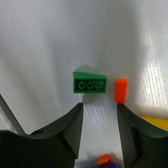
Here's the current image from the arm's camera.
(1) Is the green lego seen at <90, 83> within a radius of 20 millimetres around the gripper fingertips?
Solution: no
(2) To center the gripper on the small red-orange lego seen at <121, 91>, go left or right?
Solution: For the small red-orange lego seen at <121, 91>, it's right.
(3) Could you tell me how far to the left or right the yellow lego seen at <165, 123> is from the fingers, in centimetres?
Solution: 7 centimetres to the right, more or less.
